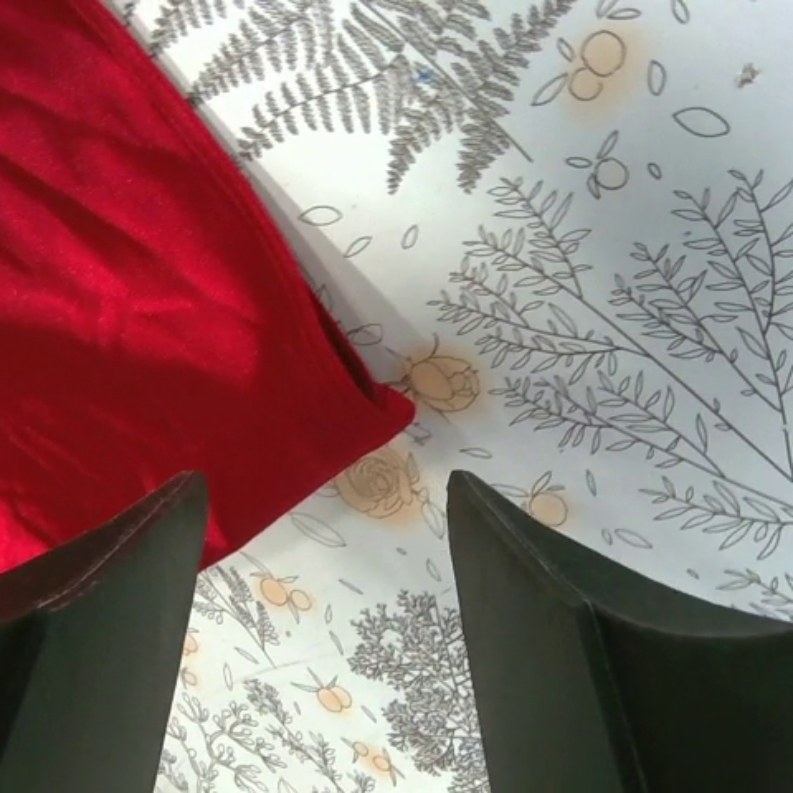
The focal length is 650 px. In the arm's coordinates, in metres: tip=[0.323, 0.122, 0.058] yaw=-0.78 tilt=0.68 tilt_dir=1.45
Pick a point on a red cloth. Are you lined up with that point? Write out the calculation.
Red cloth: at (60, 313)
Spot straight below the gripper: (386, 430)
Error right in the image ≈ -0.127 m
Error up in the image ≈ 0.020 m
Image right, in the arm's axes = (cos(yaw), sin(yaw)) = (cos(-0.78), sin(-0.78)) = (0.711, -0.703)
Image up, in the arm's axes = (-sin(yaw), cos(yaw)) = (0.703, 0.711)
Move = error right × image right + error up × image up = -0.127 × (0.711, -0.703) + 0.020 × (0.703, 0.711) = (-0.076, 0.104) m
Target = tip + move = (0.323, 0.122) + (-0.076, 0.104) = (0.247, 0.226) m
Distance to move = √((-0.076)² + 0.104²) = 0.129 m
Lined up (within 0.02 m)? 0.129 ≥ 0.02, so no
